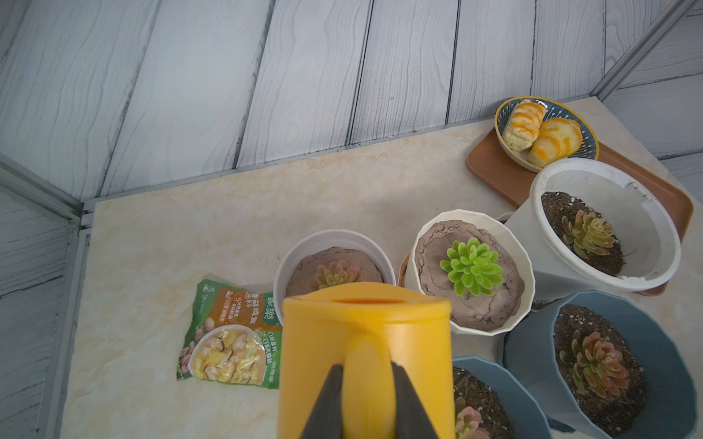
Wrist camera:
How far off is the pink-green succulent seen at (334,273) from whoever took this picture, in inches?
11
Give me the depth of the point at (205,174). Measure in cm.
46
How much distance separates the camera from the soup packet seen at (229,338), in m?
0.33
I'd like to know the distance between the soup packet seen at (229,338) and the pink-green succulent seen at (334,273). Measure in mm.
180
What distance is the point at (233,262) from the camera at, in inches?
15
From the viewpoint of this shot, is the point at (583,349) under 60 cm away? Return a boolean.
True
